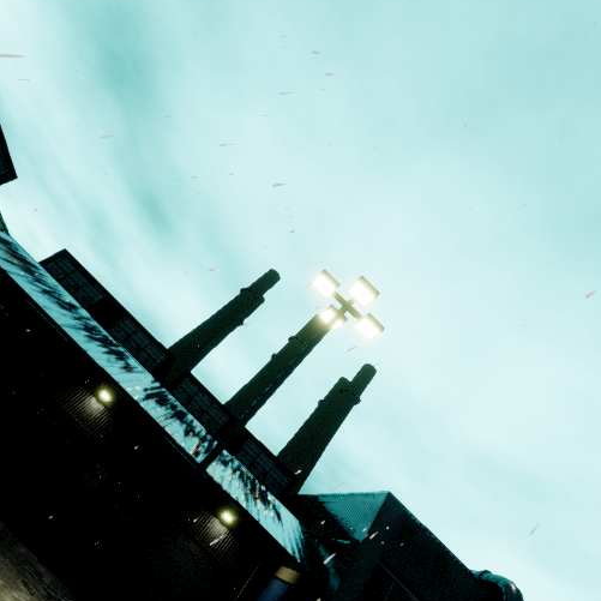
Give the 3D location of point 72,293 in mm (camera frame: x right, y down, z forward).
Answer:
(-15434, -431, 26198)

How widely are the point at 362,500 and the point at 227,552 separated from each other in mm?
7931

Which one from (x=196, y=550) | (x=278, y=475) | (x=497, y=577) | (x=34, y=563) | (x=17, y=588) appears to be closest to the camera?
(x=17, y=588)

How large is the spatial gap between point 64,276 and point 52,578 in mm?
19429

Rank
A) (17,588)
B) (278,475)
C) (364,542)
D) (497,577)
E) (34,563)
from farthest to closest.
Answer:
(278,475) → (497,577) → (364,542) → (34,563) → (17,588)

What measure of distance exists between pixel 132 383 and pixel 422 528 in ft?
49.6

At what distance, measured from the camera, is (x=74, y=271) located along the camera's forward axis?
26.9 meters

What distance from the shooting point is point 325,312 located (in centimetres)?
1183

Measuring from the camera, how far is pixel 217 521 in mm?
20776

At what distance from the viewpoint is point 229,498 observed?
16.0 meters

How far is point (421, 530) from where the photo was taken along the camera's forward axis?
682 inches

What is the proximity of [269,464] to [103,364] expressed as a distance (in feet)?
46.2

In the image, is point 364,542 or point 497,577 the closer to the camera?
point 364,542

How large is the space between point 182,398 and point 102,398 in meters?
5.66

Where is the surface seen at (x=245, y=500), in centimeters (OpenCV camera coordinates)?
(-251, 908, 1715)

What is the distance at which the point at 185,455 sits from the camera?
16061 mm

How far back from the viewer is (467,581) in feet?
56.1

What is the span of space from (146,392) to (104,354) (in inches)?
106

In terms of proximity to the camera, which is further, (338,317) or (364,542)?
(364,542)

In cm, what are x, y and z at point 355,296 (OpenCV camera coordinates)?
(152, -8, 1060)

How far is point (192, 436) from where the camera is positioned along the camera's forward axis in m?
19.0

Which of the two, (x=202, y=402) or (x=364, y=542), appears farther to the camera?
(x=202, y=402)

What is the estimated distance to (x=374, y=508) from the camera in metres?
17.3
